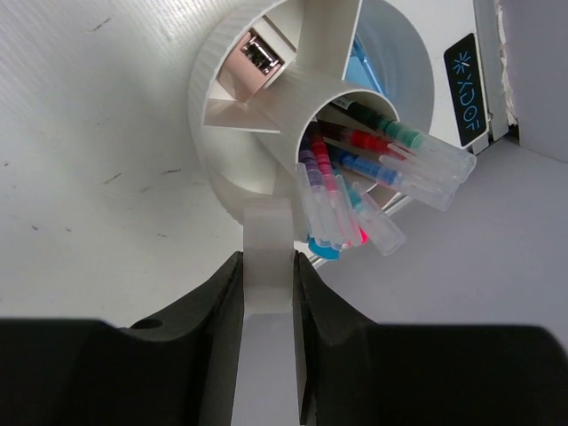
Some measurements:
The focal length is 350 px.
Range to the surface at <250, 240>?
a. 7 cm b. 14 cm
b.
In terms of distance from the camera, does the surface at <103, 159> exceed the surface at <475, 218>?
a. Yes b. No
b.
Report the depth value at the surface at <138, 241>.
a. 56 cm b. 30 cm
b.
